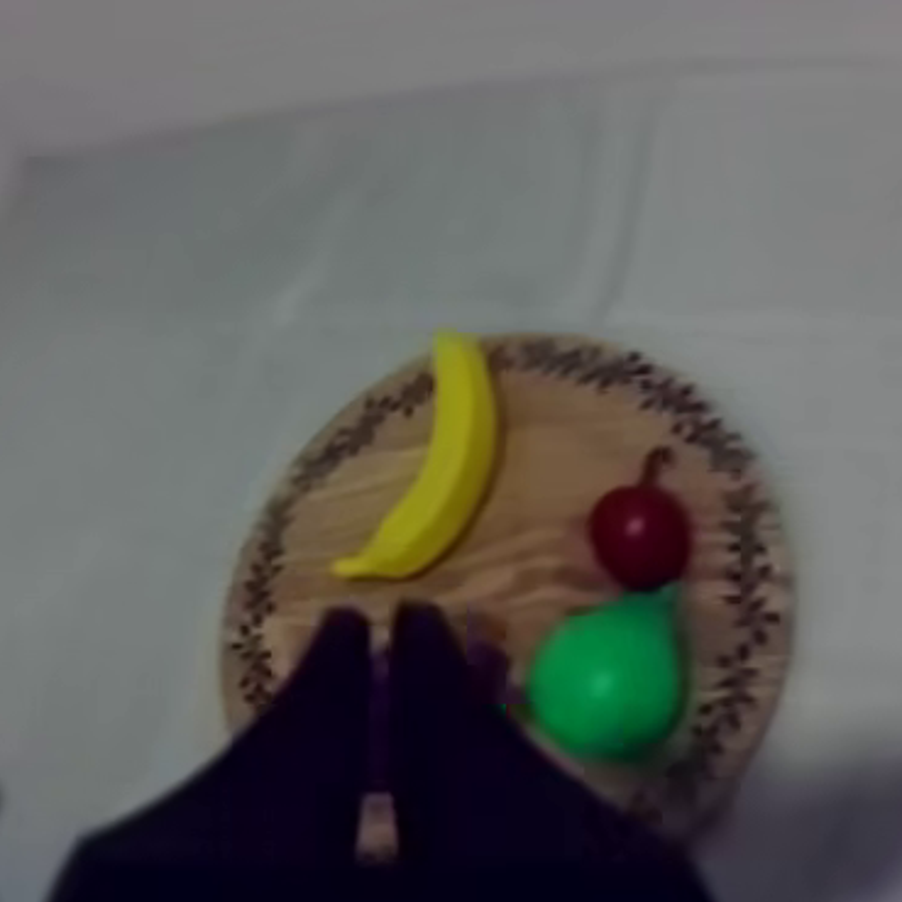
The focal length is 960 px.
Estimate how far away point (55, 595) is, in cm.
62.7
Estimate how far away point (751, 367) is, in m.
0.47
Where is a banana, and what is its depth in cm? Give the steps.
Position in the image: (438, 463)
Edge pixels: (388, 578), (486, 361)
Apparent size = √((486 − 388)² + (578 − 361)²) = 238 px
Real size ≈ 12.5 cm
Distance from the camera = focal length × real size / apparent size = 960 × 12.5 / 238 = 50.4 cm
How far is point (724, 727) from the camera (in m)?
0.39
